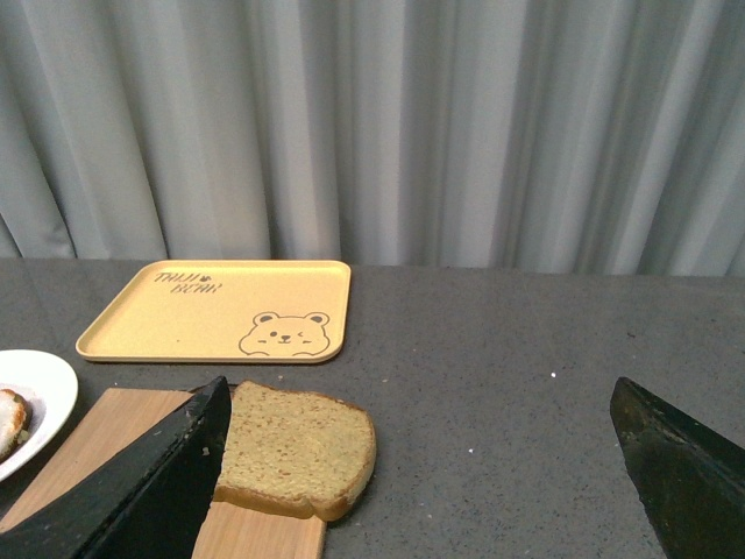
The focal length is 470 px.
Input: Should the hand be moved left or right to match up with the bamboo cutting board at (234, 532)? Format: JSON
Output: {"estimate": "left"}
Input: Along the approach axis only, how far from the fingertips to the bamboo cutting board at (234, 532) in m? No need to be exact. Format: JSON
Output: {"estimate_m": 0.13}
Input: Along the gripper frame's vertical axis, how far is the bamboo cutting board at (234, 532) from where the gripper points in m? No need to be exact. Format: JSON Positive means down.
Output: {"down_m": 0.26}
